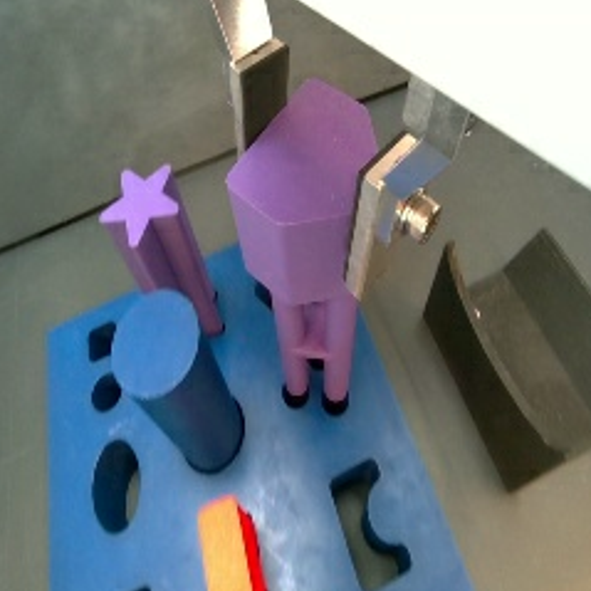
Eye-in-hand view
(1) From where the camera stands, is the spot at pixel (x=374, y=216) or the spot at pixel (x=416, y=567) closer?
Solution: The spot at pixel (x=374, y=216) is the nearer one.
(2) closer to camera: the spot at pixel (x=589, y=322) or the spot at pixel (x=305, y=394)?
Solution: The spot at pixel (x=305, y=394) is closer to the camera.
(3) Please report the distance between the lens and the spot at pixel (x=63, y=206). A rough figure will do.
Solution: I'd estimate 0.40 m.
